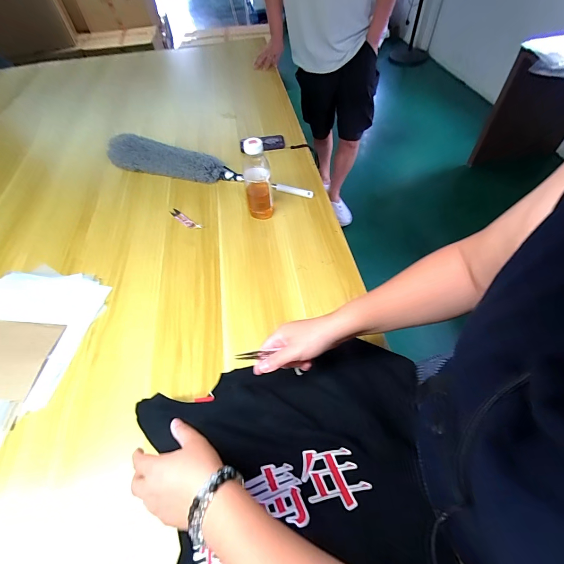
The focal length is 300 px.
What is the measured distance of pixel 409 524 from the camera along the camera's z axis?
15.64 inches

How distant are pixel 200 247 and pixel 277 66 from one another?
1.120 m

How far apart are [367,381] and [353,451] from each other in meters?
0.109

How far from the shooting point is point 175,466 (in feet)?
1.028

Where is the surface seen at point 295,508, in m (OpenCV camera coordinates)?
(0.019, 0.318, 0.417)

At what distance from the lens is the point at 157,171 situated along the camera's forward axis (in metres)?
0.915

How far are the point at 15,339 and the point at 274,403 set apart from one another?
0.556 metres

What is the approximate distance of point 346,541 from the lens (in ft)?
1.291

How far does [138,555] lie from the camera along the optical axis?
490 millimetres

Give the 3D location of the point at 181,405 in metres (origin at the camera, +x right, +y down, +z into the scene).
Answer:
(-0.159, 0.193, 0.467)

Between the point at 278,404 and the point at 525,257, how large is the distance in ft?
1.311

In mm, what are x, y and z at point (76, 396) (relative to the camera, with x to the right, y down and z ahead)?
(-392, 219, 568)

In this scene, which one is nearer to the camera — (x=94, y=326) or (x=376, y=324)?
(x=376, y=324)

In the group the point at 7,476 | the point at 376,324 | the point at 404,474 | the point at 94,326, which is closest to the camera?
the point at 376,324

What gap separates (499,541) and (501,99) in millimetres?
2251

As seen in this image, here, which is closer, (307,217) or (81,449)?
(81,449)

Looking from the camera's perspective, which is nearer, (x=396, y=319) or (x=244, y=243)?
(x=396, y=319)

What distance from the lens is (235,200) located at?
2.785 ft

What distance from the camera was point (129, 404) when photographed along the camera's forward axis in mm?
613

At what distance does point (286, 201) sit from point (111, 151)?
545mm

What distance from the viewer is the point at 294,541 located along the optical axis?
0.256 metres

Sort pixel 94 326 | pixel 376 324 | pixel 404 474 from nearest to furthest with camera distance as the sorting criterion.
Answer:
pixel 376 324, pixel 404 474, pixel 94 326

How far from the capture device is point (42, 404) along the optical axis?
536 millimetres
